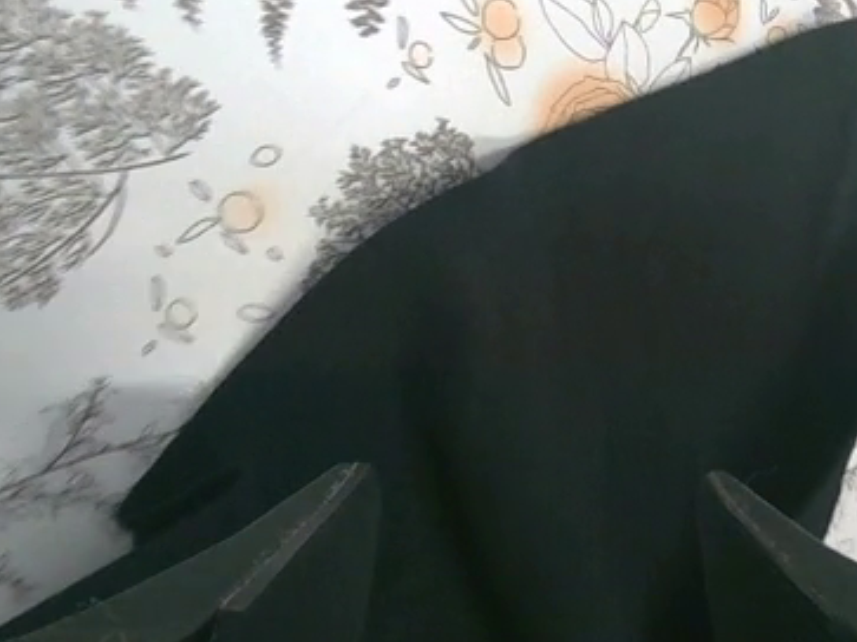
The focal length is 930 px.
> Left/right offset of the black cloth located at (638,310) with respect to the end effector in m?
Right by 0.029 m.
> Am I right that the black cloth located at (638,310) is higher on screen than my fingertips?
Yes.
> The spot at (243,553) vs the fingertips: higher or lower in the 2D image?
Lower.
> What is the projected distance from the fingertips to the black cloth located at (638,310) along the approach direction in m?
0.099 m.
